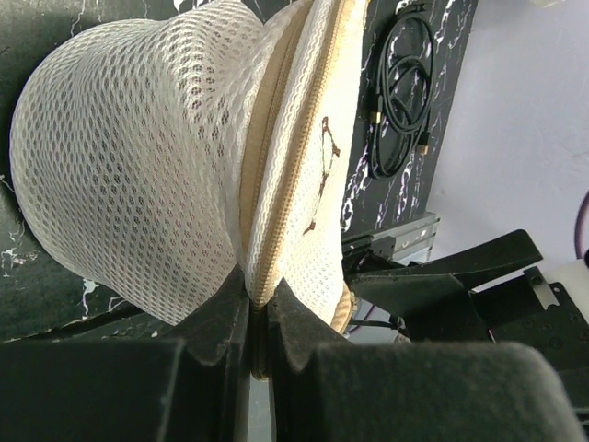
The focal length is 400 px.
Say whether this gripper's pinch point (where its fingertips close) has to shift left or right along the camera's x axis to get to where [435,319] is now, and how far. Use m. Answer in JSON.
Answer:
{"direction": "right", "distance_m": 0.103}

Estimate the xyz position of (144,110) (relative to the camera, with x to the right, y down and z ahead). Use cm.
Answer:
(-5.1, -3.8, 13.2)

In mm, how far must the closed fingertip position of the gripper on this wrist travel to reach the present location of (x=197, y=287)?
25

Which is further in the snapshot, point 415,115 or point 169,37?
point 415,115

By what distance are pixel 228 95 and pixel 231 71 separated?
1.4cm

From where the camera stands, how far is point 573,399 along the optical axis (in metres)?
0.21

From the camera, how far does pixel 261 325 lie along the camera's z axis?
0.340 feet

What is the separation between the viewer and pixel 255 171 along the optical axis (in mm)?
103

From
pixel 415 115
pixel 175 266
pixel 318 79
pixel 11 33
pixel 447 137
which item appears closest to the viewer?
pixel 318 79

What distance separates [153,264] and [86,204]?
3.9 centimetres

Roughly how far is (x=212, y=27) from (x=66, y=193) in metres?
0.09

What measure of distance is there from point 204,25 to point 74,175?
0.263 ft

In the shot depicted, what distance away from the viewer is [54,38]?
191mm

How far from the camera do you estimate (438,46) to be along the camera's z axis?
1.830 ft

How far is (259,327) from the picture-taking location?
4.07 inches

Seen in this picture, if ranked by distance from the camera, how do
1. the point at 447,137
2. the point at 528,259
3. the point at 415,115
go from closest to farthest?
the point at 528,259, the point at 415,115, the point at 447,137

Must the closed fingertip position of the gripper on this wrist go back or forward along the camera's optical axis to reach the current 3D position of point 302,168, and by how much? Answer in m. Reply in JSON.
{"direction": "back", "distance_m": 0.049}

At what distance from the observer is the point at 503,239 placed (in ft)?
0.87

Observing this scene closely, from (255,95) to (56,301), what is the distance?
0.20 meters

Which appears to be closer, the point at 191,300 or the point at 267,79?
the point at 267,79

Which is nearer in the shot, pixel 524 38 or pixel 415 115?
pixel 415 115

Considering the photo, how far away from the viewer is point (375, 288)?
248mm

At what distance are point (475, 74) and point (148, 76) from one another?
2.207 ft

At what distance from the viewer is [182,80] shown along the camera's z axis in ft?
0.41

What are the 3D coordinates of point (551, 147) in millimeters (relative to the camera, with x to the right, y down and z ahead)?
(390, -111, 631)

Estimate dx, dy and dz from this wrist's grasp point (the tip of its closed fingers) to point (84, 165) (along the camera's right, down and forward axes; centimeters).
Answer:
(-7.0, -4.1, 0.4)

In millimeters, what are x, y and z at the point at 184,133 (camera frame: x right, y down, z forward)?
(-35, -28, 125)
